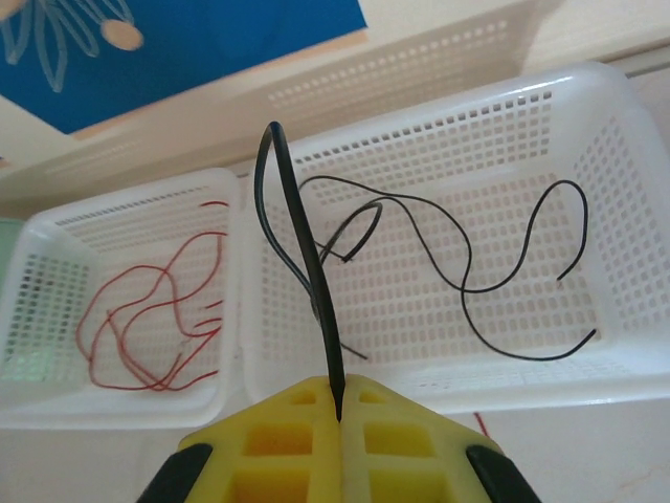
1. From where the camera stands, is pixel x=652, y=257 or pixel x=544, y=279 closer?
pixel x=652, y=257
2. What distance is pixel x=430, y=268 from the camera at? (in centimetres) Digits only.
43.2
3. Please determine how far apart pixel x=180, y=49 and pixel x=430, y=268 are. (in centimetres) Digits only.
34.4
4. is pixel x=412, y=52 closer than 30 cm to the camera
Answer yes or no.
no
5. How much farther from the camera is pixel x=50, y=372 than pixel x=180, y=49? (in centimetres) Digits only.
11.4
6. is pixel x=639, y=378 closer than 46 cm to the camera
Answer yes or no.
yes
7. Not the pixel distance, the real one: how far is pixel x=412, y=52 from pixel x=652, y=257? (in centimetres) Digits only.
29.7
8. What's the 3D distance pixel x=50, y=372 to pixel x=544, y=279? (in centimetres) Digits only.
60.5
